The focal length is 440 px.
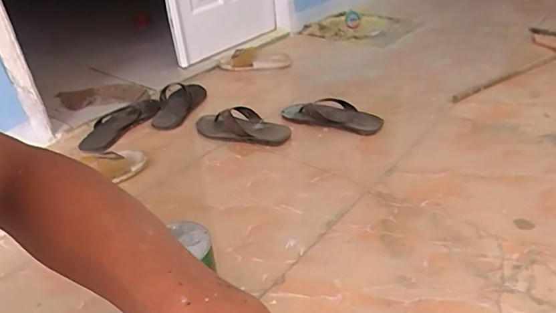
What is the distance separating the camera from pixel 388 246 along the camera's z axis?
0.772 metres

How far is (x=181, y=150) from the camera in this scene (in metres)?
1.164

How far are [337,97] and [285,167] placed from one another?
344mm

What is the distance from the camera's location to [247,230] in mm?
868

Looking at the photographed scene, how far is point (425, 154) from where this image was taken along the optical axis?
0.994 m

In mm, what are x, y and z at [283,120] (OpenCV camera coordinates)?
(15, -104, 1262)

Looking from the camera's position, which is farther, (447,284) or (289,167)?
(289,167)

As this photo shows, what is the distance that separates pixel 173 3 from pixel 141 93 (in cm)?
37.2

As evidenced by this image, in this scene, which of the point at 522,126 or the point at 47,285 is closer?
the point at 47,285

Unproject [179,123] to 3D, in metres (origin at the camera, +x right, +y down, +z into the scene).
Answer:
(-0.289, -0.097, 1.276)

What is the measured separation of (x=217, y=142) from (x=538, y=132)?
793 millimetres

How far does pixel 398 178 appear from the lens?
92.3 centimetres

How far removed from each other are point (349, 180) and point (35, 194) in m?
0.715

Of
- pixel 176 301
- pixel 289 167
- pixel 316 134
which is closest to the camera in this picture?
pixel 176 301

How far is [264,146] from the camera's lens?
1.126 meters

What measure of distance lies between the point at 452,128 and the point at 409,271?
51.1 cm

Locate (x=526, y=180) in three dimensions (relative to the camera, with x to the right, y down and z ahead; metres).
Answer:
(0.502, 0.048, 0.877)

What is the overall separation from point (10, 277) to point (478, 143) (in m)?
1.022

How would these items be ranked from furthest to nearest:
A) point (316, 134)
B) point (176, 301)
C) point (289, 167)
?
point (316, 134) > point (289, 167) > point (176, 301)

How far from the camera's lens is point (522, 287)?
660mm

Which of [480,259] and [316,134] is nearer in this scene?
[480,259]

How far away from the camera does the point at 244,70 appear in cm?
163.5

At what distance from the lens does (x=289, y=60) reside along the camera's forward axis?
167.8 cm
